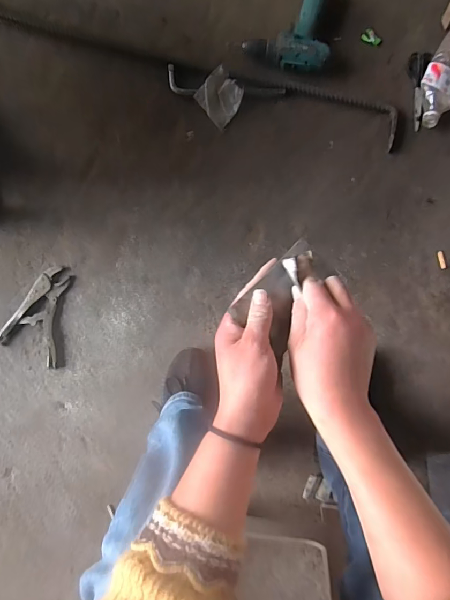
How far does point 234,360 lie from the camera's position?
0.336 m

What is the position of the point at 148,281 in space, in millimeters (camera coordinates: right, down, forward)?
(-163, -40, 833)

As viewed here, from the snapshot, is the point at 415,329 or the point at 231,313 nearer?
the point at 231,313

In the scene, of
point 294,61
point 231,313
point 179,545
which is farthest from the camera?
point 294,61

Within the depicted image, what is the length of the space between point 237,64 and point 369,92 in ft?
0.934

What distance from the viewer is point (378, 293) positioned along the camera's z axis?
0.825m

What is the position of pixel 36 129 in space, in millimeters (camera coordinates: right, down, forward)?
(-405, -365, 834)

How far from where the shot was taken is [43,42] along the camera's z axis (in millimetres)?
850

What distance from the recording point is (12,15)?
2.761 ft

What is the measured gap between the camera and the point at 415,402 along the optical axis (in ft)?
2.705

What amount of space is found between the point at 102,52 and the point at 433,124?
2.352ft

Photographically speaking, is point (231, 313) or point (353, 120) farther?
point (353, 120)

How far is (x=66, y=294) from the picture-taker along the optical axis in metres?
0.831

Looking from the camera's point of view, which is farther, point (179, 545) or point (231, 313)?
point (231, 313)

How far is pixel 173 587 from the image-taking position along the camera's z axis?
279mm

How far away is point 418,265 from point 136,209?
602mm

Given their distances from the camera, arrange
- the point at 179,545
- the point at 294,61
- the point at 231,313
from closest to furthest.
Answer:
1. the point at 179,545
2. the point at 231,313
3. the point at 294,61

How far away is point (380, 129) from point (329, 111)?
0.114m

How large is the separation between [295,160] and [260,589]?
896 mm

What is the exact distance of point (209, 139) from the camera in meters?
0.816

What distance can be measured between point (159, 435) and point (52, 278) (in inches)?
15.81

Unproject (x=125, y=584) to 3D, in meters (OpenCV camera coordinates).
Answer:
(-0.074, 0.213, 0.291)

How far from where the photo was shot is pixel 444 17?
75.7cm
